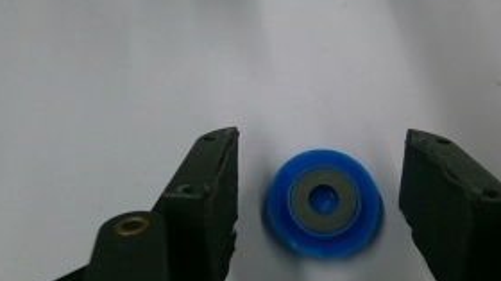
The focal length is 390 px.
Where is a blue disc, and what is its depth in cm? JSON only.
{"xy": [322, 195], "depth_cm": 10.3}
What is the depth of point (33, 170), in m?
0.12
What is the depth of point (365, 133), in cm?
11.8
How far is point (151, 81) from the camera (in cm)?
12.7
